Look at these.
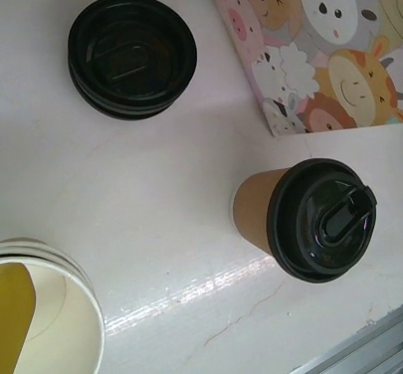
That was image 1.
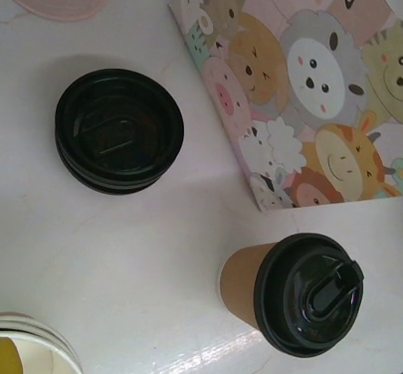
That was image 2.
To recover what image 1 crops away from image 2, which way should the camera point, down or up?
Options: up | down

up

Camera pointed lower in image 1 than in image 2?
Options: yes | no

yes

